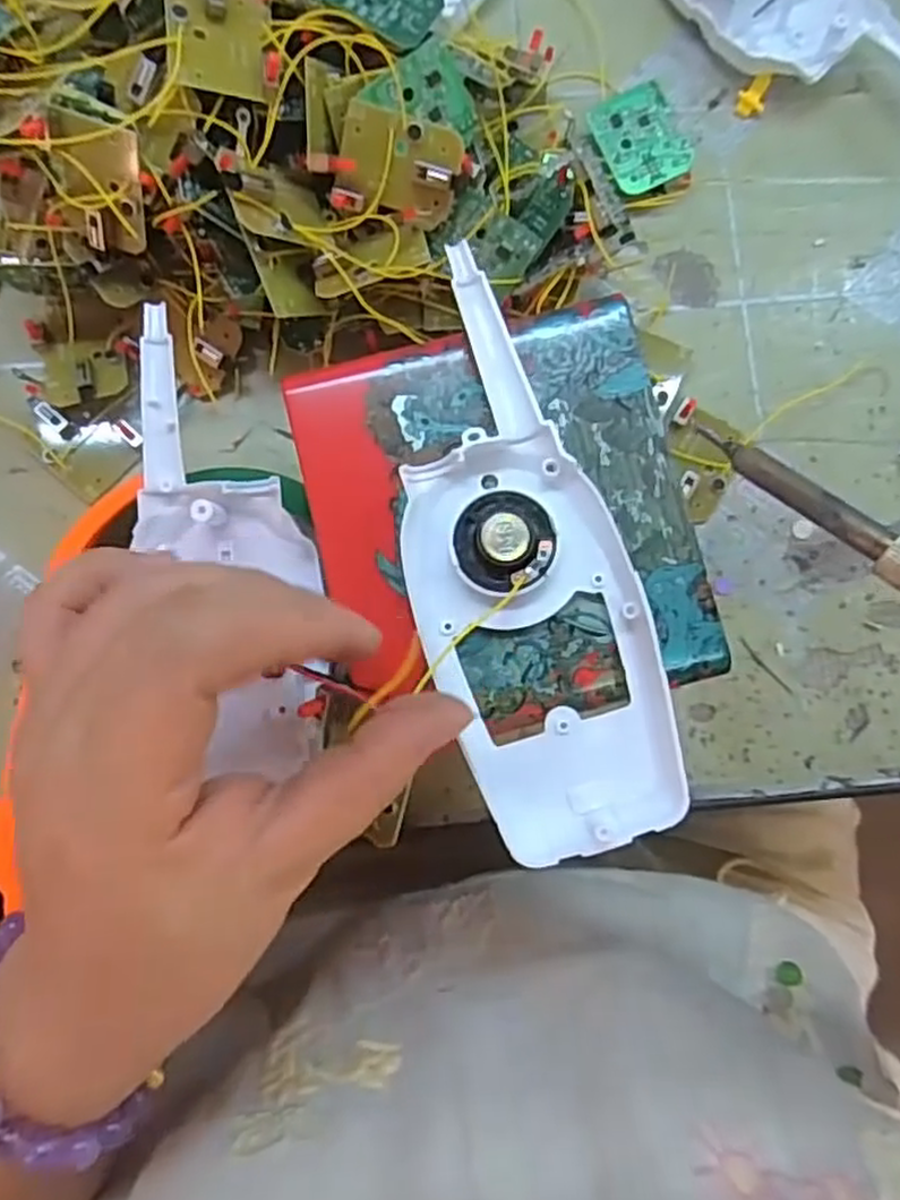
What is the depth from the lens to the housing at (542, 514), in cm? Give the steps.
Opposite edges: (446, 251), (685, 816)
Real size parallel to the image plane ≈ 16.8 cm
Size in the image = √((685 - 446)² + (816 - 251)²) = 613 px
Focal length ≈ 790 px
Distance from the camera = focal length · real size / size in the image = 790 · 16.8 / 613 = 21.7 cm
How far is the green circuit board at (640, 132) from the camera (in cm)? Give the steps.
Opposite edges: (616, 92), (665, 187)
Real size parallel to the image plane ≈ 4.4 cm
Size in the image = √((665 - 616)² + (187 - 92)²) = 107 px
Distance from the camera = focal length · real size / size in the image = 790 · 4.4 / 107 = 32.5 cm
